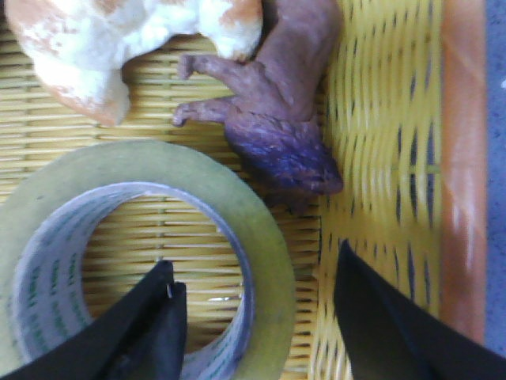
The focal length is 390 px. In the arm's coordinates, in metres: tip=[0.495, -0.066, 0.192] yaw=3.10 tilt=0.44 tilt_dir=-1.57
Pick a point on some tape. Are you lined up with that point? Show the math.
Tape: pixel (50, 218)
Going straight down, the gripper lands at: (261, 277)
Offset right in the picture ≈ -0.072 m
Offset up in the picture ≈ 0.022 m
Picture right, in the arm's axes = (cos(yaw), sin(yaw)) = (cos(3.10), sin(3.10)) = (-0.999, 0.042)
Picture up, in the arm's axes = (-sin(yaw), cos(yaw)) = (-0.042, -0.999)
Move = offset right × picture right + offset up × picture up = -0.072 × (-0.999, 0.042) + 0.022 × (-0.042, -0.999) = (0.071, -0.025) m
Target = tip + move = (0.495, -0.066) + (0.071, -0.025) = (0.566, -0.091) m
Distance to move = √(0.071² + (-0.025)²) = 0.075 m
Lined up (within 0.02 m)? 0.075 ≥ 0.02, so no
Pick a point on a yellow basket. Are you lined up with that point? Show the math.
Yellow basket: pixel (401, 100)
Going straight down, the gripper lands at: (261, 277)
Offset right in the picture ≈ 0.052 m
Offset up in the picture ≈ 0.061 m
Picture right, in the arm's axes = (cos(yaw), sin(yaw)) = (cos(3.10), sin(3.10)) = (-0.999, 0.042)
Picture up, in the arm's axes = (-sin(yaw), cos(yaw)) = (-0.042, -0.999)
Move = offset right × picture right + offset up × picture up = 0.052 × (-0.999, 0.042) + 0.061 × (-0.042, -0.999) = (-0.055, -0.059) m
Target = tip + move = (0.495, -0.066) + (-0.055, -0.059) = (0.440, -0.125) m
Distance to move = √((-0.055)² + (-0.059)²) = 0.081 m
Lined up (within 0.02 m)? 0.081 ≥ 0.02, so no
